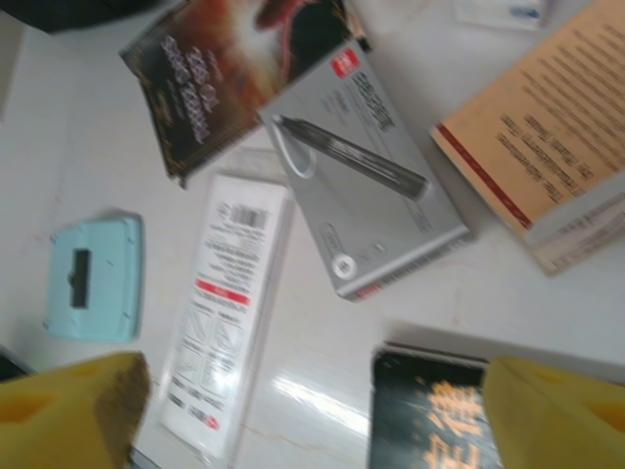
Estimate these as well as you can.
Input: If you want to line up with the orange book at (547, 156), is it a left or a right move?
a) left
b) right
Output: b) right
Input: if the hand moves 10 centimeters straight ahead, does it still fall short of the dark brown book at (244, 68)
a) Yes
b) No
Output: a) Yes
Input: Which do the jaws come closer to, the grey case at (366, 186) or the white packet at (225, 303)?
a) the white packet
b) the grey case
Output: b) the grey case
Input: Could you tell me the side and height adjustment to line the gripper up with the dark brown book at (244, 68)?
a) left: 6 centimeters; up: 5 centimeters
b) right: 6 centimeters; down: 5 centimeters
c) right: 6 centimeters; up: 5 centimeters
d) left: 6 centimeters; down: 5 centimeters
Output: a) left: 6 centimeters; up: 5 centimeters
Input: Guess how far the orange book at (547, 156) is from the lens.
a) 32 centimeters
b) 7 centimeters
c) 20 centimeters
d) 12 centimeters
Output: c) 20 centimeters
